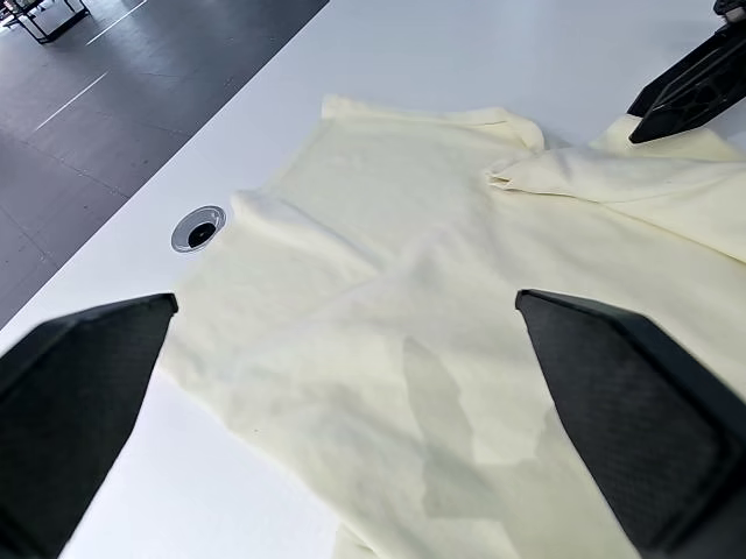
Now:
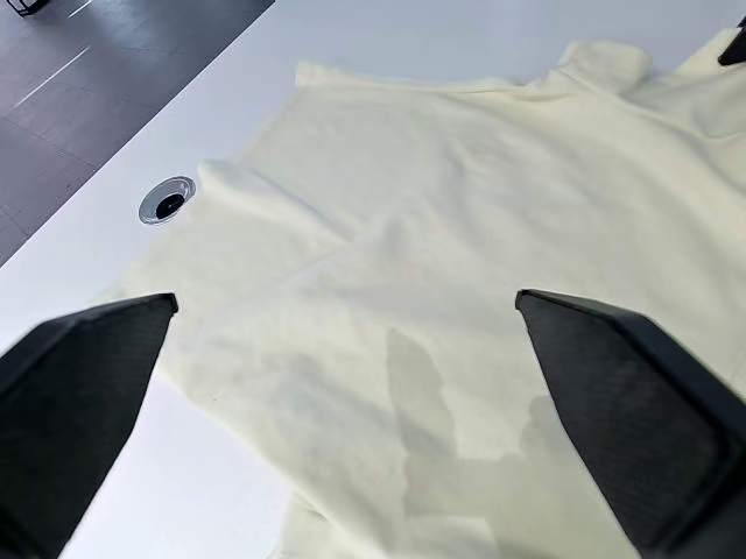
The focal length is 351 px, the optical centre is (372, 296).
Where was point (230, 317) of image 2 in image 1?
[266, 346]
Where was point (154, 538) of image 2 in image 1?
out of view
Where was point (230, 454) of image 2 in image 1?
[272, 485]
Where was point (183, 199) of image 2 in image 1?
[214, 228]
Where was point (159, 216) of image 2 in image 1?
[191, 244]
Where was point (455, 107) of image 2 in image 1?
[479, 140]
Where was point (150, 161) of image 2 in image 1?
[182, 191]
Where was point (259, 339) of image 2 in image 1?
[296, 368]
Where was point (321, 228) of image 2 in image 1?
[352, 258]
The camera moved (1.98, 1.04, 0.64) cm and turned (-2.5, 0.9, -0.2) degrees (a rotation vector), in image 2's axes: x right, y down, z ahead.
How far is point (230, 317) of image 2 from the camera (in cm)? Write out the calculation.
Same point in image 1: (266, 346)
Lens distortion: small
With the camera's turn undone = (266, 346) rotated by (2.5, -0.9, 0.2) degrees = (260, 330)
Shift in x = 260 − 230 = 30 px
Pixels from centre = 260 − 372 = -112 px
Depth = (focal length × move right − pixels from centre × move ahead) ÷ shift = (351 × 1.98 − (-112) × 0.64) ÷ 30 = (694.98 − (-71.68)) ÷ 30 = 766.66 ÷ 30 = 25.6 cm
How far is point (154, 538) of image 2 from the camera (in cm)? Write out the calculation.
Same point in image 1: out of view, so can't triangulate
Depth ≈ 19.4 cm
